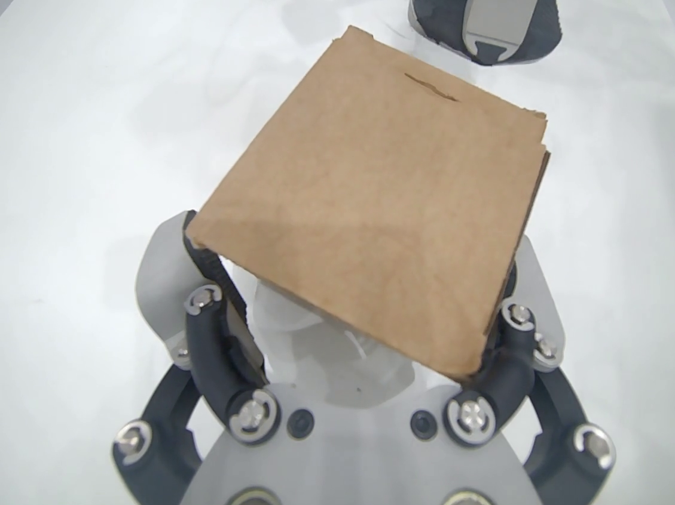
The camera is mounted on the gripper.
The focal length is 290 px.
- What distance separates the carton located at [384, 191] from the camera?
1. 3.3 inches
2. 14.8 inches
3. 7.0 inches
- 1
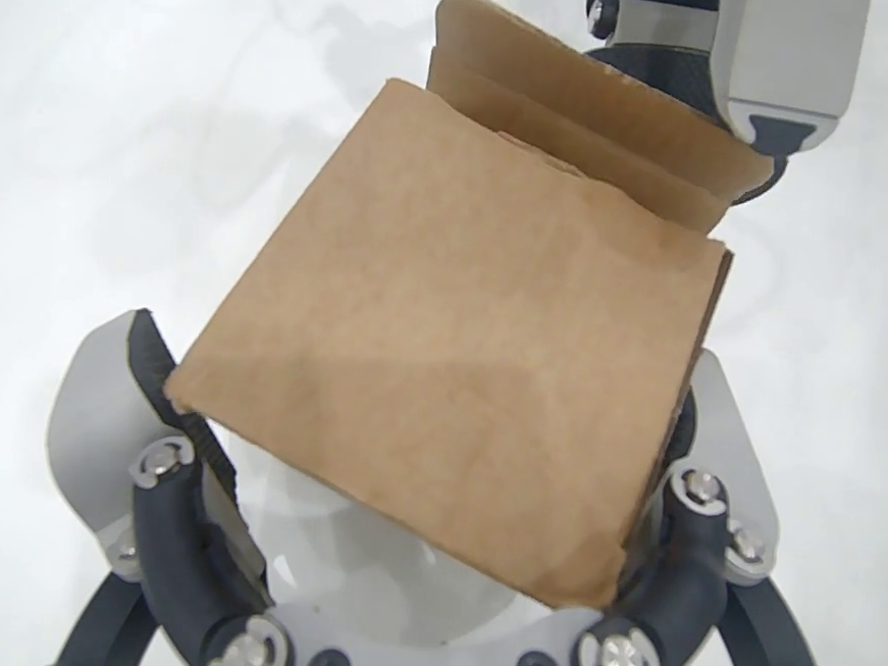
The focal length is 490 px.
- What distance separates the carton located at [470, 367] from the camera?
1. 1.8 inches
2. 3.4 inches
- 2
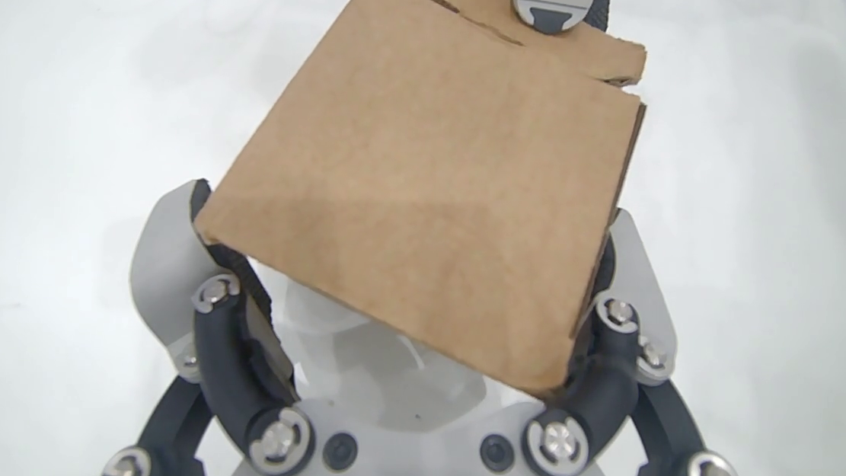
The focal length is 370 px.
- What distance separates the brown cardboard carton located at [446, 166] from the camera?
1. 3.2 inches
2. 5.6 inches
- 1
